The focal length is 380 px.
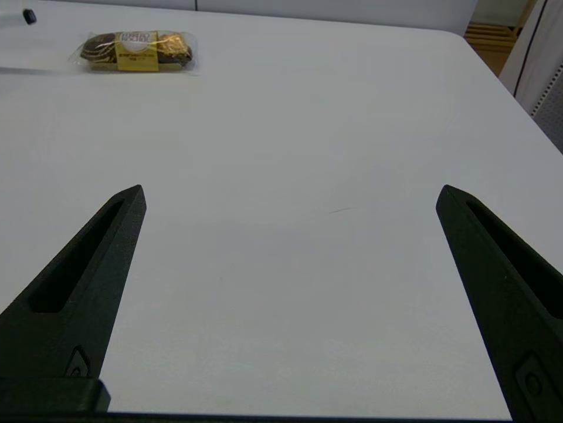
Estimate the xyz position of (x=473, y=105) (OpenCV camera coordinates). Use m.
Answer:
(0.239, -0.132, 0.490)

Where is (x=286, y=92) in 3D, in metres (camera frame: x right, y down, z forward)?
(0.005, -0.147, 0.471)

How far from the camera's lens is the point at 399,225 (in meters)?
0.337

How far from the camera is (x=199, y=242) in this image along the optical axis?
0.996ft

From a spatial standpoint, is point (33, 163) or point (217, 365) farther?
point (33, 163)

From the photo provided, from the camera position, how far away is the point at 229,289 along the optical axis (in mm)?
280

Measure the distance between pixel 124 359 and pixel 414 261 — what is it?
229mm

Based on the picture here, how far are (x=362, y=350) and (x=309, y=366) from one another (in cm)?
3.9

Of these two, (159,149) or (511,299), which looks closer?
(511,299)

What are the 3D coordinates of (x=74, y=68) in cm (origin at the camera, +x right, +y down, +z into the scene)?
(-26.9, -18.5, 47.1)

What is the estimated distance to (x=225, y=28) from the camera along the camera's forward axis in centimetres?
60.0

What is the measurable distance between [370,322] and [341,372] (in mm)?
43

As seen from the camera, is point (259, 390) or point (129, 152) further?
point (129, 152)

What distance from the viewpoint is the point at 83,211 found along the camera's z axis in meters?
0.312

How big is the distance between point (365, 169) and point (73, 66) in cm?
39.3

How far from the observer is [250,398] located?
23.3 cm

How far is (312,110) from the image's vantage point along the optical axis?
44.7 cm

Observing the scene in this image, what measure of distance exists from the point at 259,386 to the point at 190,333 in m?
0.058

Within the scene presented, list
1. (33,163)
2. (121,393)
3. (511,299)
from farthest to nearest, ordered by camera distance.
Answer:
(33,163) > (121,393) > (511,299)

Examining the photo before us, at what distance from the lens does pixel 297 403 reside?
234 mm

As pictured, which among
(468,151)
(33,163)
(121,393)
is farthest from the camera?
(468,151)

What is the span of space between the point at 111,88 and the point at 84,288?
427 millimetres

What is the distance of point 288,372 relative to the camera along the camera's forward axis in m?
0.245
